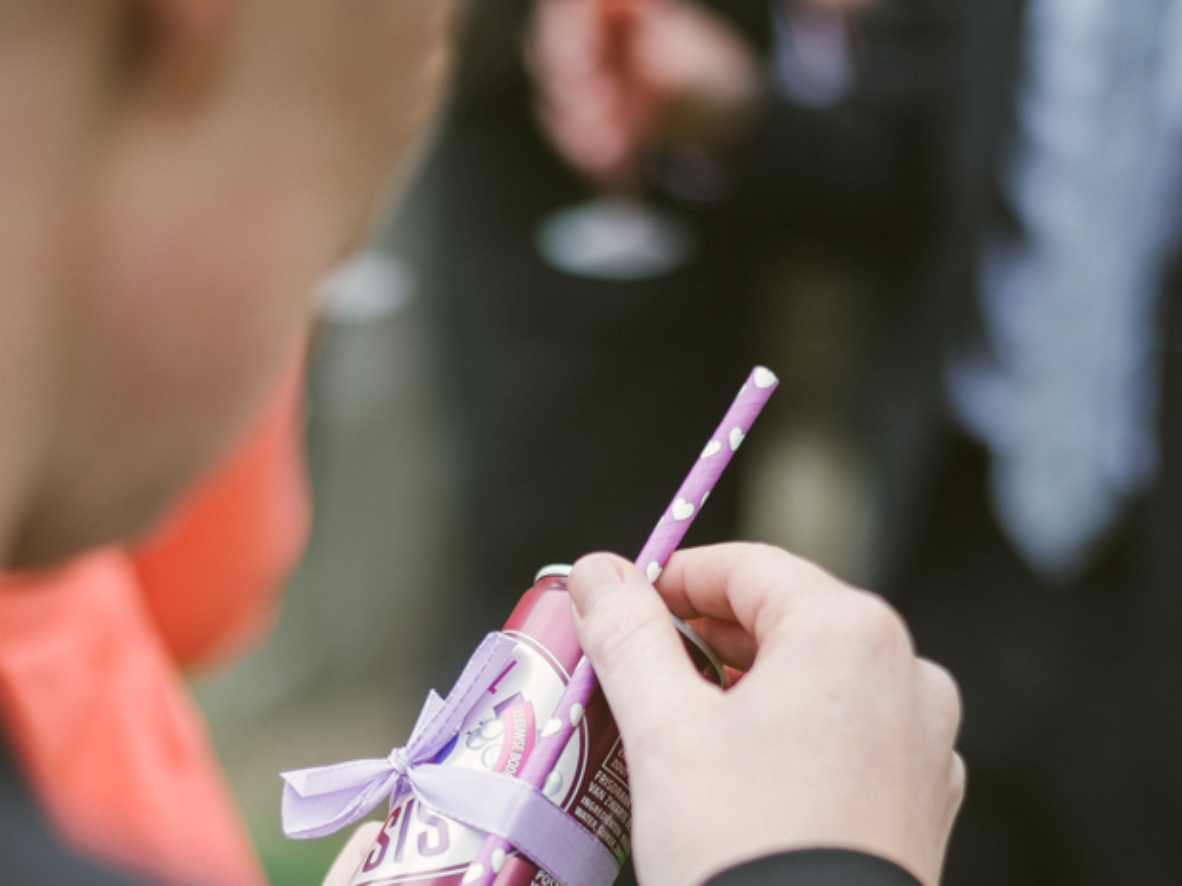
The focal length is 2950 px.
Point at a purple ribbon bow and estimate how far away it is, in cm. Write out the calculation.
Position in the image: (455, 789)
Endpoints: (284, 773), (614, 852)
Apparent size = sqrt((614 - 284)**2 + (852 - 773)**2) = 339 px
True size ~ 8.4 cm
Depth = focal length * true size / apparent size = 2950 * 8.4 / 339 = 73.1 cm
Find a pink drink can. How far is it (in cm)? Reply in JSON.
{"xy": [453, 846], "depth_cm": 72.2}
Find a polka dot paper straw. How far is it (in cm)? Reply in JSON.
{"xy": [584, 681], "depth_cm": 72.5}
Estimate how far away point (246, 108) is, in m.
0.59
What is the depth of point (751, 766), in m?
0.67
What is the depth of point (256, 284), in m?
0.61
